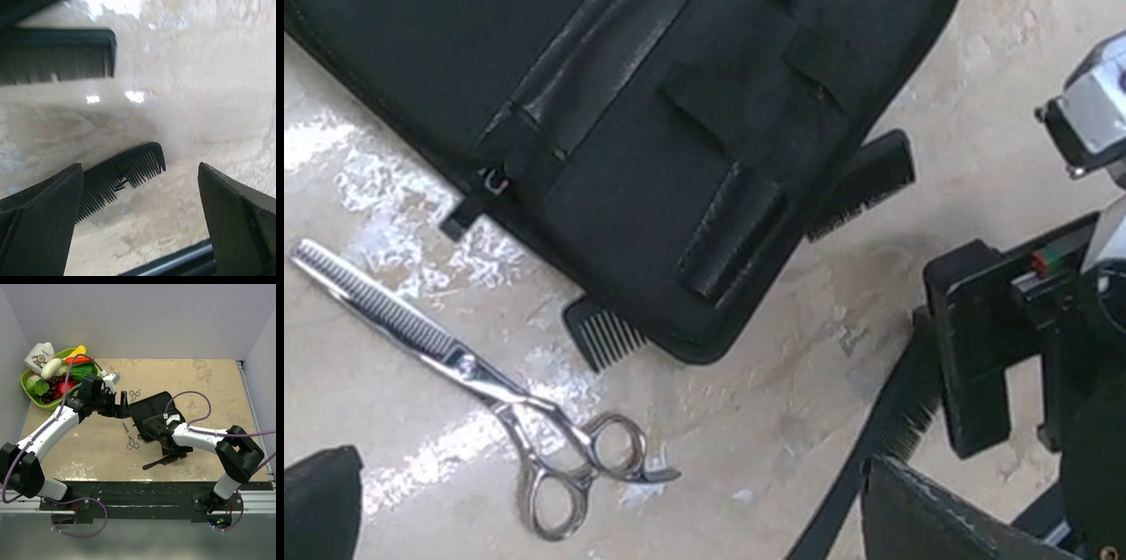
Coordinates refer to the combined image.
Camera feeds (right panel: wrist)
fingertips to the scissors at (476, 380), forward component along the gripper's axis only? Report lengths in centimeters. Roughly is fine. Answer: 11 cm
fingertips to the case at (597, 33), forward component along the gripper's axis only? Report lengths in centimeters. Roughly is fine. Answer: 20 cm
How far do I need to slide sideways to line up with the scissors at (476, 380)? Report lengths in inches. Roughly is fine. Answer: Left by 2 in
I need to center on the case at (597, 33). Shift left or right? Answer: Left
